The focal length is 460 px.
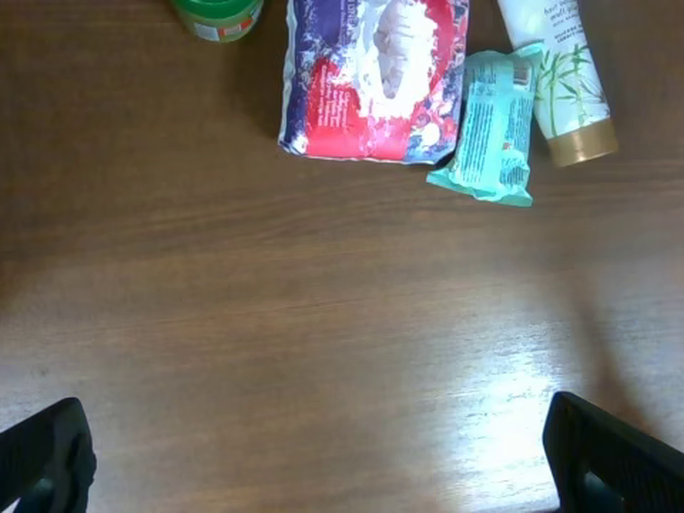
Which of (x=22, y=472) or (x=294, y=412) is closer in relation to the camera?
(x=22, y=472)

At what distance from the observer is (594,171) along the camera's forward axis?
0.42 metres

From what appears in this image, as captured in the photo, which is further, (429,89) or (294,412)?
(294,412)

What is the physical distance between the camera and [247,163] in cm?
37.1

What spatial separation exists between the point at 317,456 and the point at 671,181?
1.364 ft

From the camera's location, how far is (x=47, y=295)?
1.182 ft

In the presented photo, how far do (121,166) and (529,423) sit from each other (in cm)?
43.8

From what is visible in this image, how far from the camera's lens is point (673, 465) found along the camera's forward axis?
0.07m

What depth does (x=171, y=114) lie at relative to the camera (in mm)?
355

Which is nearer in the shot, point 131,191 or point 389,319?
point 131,191

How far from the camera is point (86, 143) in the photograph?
0.35 meters

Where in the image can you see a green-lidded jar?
(220,17)

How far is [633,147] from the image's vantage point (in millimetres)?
427

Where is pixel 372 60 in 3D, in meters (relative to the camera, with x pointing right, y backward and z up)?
(0.020, -0.305, 0.129)

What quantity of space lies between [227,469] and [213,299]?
0.16 metres

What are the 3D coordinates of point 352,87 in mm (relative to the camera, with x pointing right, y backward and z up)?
(7, -307, 112)

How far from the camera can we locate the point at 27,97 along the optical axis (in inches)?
13.22

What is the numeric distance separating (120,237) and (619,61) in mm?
449
